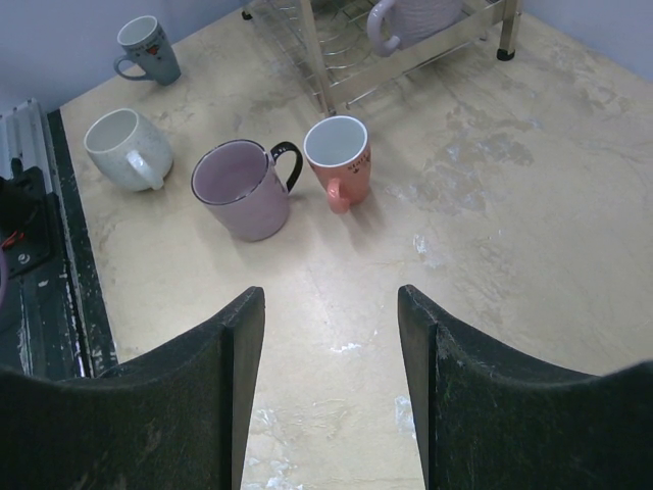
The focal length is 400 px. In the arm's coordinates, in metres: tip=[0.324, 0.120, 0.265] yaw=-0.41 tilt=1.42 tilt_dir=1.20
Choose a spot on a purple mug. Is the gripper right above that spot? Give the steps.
Purple mug: at (235, 179)
Spot straight below the gripper: (393, 405)
Offset right in the image ~ -0.166 m
Offset up in the image ~ 0.253 m
Image right, in the arm's axes = (cos(yaw), sin(yaw)) = (cos(-0.41), sin(-0.41)) = (0.917, -0.399)
Image up, in the arm's axes = (-sin(yaw), cos(yaw)) = (0.399, 0.917)
Move = offset right * image right + offset up * image up = -0.166 * (0.917, -0.399) + 0.253 * (0.399, 0.917) = (-0.051, 0.298) m
New position = tip + move = (0.324, 0.120) + (-0.051, 0.298) = (0.273, 0.418) m
Distance to move = sqrt((-0.051)**2 + 0.298**2) = 0.302 m
Lined up (within 0.02 m)? 0.302 >= 0.02, so no
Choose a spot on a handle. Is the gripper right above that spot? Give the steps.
Handle: at (155, 181)
Spot straight below the gripper: (393, 405)
Offset right in the image ~ -0.278 m
Offset up in the image ~ 0.272 m
Image right, in the arm's axes = (cos(yaw), sin(yaw)) = (cos(-0.41), sin(-0.41)) = (0.917, -0.399)
Image up, in the arm's axes = (-sin(yaw), cos(yaw)) = (0.399, 0.917)
Move = offset right * image right + offset up * image up = -0.278 * (0.917, -0.399) + 0.272 * (0.399, 0.917) = (-0.146, 0.360) m
New position = tip + move = (0.324, 0.120) + (-0.146, 0.360) = (0.178, 0.480) m
Distance to move = sqrt((-0.146)**2 + 0.360**2) = 0.388 m
Lined up (within 0.02 m)? 0.388 >= 0.02, so no
